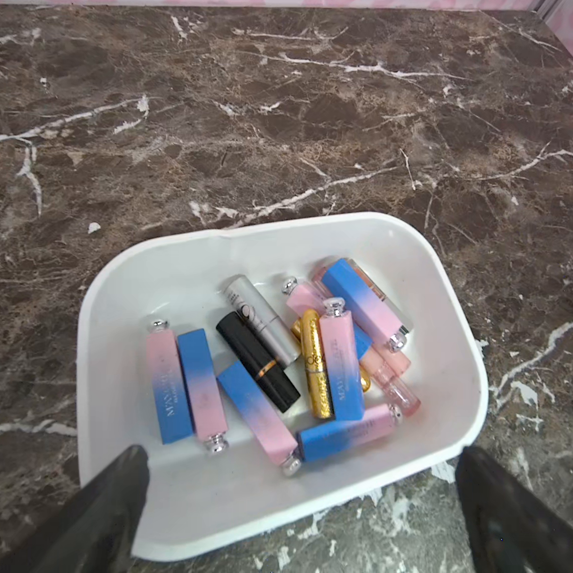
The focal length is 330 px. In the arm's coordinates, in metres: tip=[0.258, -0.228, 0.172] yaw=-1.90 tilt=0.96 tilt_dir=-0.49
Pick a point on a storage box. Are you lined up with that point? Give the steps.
Storage box: pixel (225, 497)
Going straight down, the gripper lands at: (254, 459)
Error right in the picture ~ -0.019 m
Error up in the picture ~ -0.020 m
Picture right, in the arm's axes = (cos(yaw), sin(yaw)) = (cos(-1.90), sin(-1.90)) = (-0.323, -0.946)
Picture up, in the arm's axes = (-sin(yaw), cos(yaw)) = (0.946, -0.323)
Move = error right * picture right + error up * picture up = -0.019 * (-0.323, -0.946) + (-0.020) * (0.946, -0.323) = (-0.013, 0.024) m
New position = tip + move = (0.258, -0.228) + (-0.013, 0.024) = (0.245, -0.204) m
Length of the move = sqrt((-0.013)**2 + 0.024**2) = 0.027 m
Lined up (within 0.02 m)? 0.027 >= 0.02, so no
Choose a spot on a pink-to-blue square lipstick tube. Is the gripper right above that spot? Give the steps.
Pink-to-blue square lipstick tube: pixel (162, 345)
Going straight down, the gripper lands at: (254, 459)
Error right in the picture ~ -0.071 m
Error up in the picture ~ 0.068 m
Picture right, in the arm's axes = (cos(yaw), sin(yaw)) = (cos(-1.90), sin(-1.90)) = (-0.323, -0.946)
Picture up, in the arm's axes = (-sin(yaw), cos(yaw)) = (0.946, -0.323)
Move = error right * picture right + error up * picture up = -0.071 * (-0.323, -0.946) + 0.068 * (0.946, -0.323) = (0.087, 0.045) m
New position = tip + move = (0.258, -0.228) + (0.087, 0.045) = (0.345, -0.183) m
Length of the move = sqrt(0.087**2 + 0.045**2) = 0.098 m
Lined up (within 0.02 m)? 0.098 >= 0.02, so no
